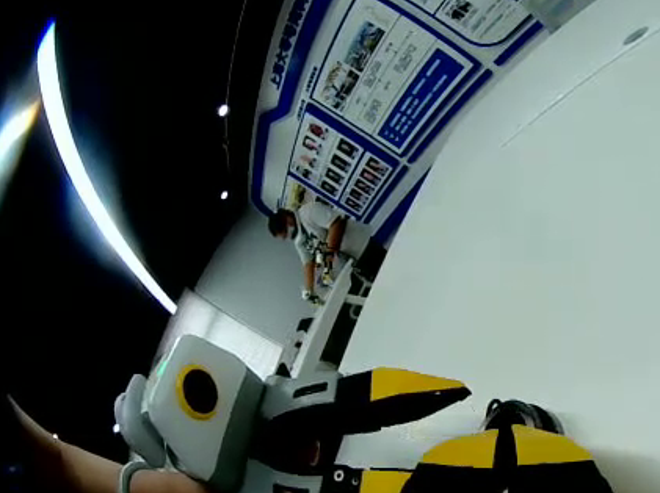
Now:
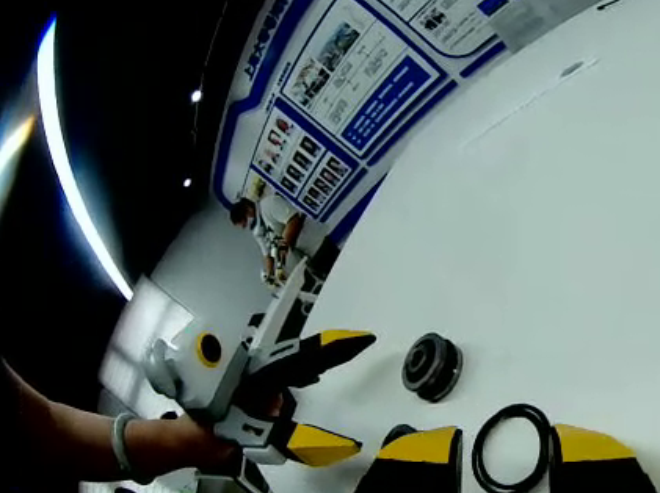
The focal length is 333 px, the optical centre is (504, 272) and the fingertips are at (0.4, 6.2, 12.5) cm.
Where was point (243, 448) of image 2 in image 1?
out of view
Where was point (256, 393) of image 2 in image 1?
[280, 444]
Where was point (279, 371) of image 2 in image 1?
[308, 420]
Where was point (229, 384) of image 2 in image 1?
[235, 438]
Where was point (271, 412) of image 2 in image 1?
[310, 462]
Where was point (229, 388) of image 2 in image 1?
[236, 444]
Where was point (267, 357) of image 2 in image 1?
[290, 397]
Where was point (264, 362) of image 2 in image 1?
[285, 405]
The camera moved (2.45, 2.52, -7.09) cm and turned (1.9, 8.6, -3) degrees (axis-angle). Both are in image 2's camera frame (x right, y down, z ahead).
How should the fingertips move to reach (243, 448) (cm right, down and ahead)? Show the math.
Same point in image 1: out of view, so can't triangulate
Depth by eye ≈ 15.1 cm
Right of the camera ≈ -17.9 cm
Down from the camera ≈ 12.1 cm
Offset = (right, down, depth) − fingertips = (-17.9, 12.1, 15.1) − (0.4, 6.2, 12.5) = (-18.3, 5.9, 2.6) cm
Between the fingers? no
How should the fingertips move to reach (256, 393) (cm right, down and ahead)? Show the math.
Same point in image 1: (280, 444)
Lens distortion: too large to triangulate
Depth by eye ≈ 20.6 cm
Right of the camera ≈ -20.6 cm
Down from the camera ≈ 10.1 cm
Offset = (right, down, depth) − fingertips = (-20.6, 10.1, 20.6) − (0.4, 6.2, 12.5) = (-21.0, 3.9, 8.1) cm
Between the fingers? no
